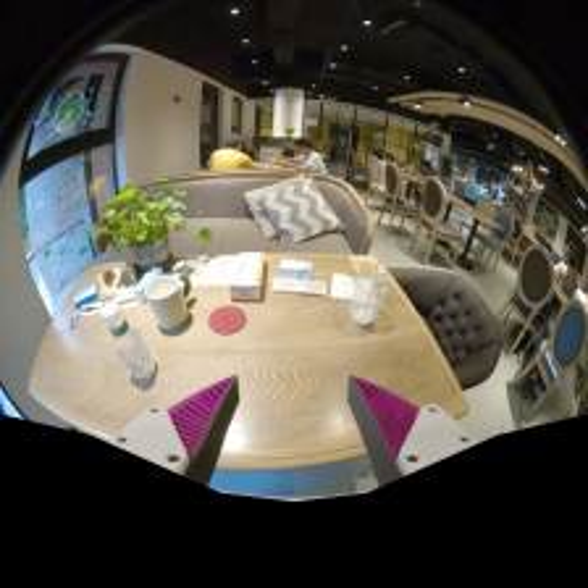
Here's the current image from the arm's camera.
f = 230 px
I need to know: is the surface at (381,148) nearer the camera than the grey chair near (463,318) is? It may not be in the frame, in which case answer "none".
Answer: No
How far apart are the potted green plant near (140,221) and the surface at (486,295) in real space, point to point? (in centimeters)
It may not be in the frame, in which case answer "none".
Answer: 300.8
